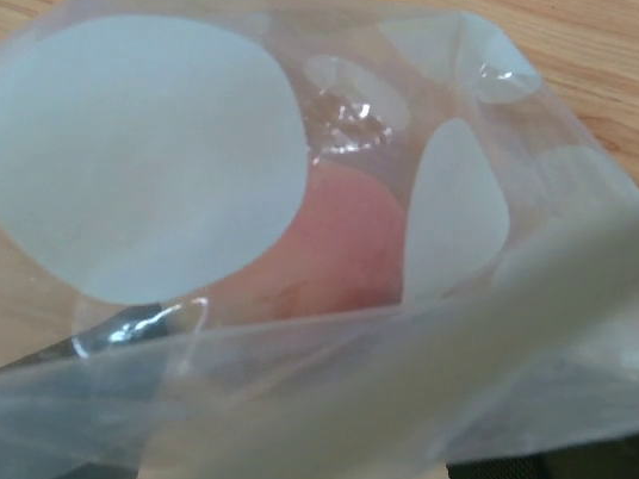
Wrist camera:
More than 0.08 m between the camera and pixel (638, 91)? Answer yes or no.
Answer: yes
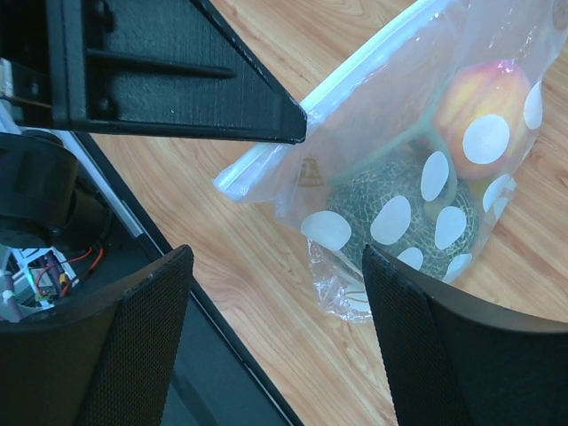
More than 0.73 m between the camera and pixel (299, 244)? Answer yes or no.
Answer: no
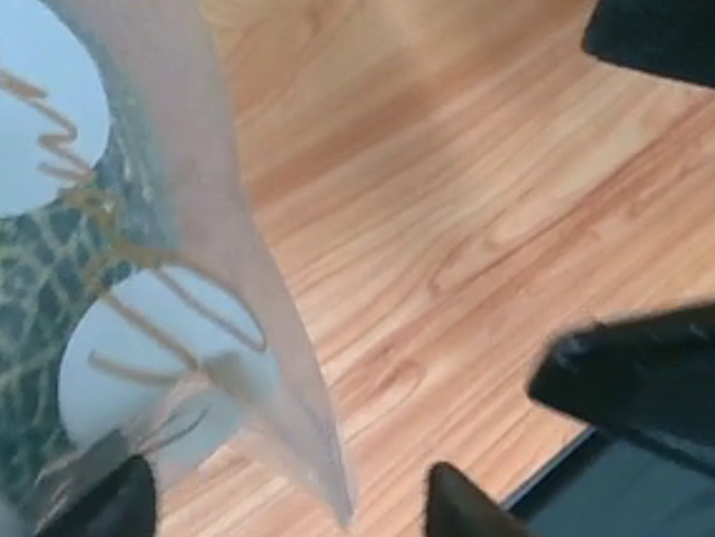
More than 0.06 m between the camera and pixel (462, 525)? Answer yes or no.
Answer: yes
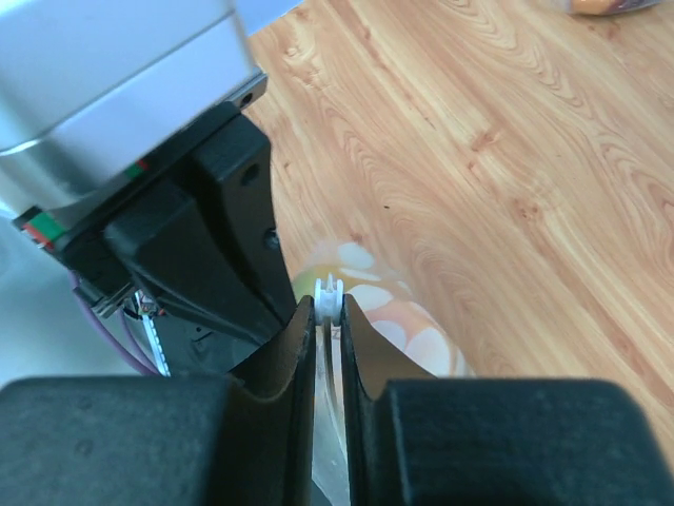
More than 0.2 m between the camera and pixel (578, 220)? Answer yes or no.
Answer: yes
